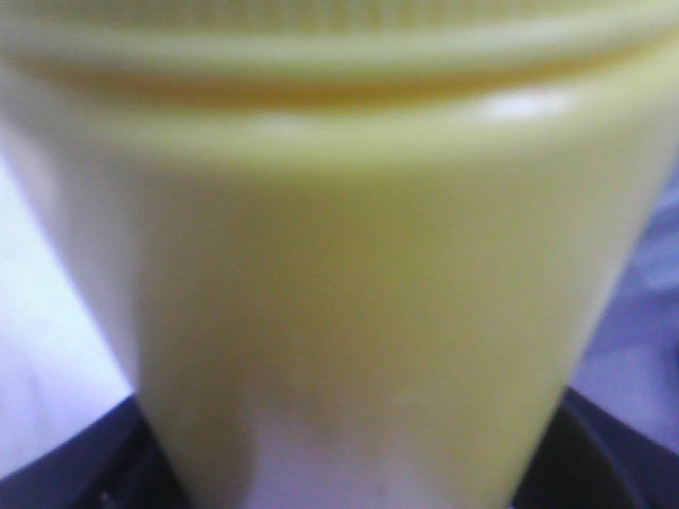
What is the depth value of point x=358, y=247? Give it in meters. Approx. 0.077 m.
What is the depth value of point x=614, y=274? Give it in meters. Approx. 0.187 m.
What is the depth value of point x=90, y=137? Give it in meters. Approx. 0.086 m.
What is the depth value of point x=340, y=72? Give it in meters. Approx. 0.146 m.
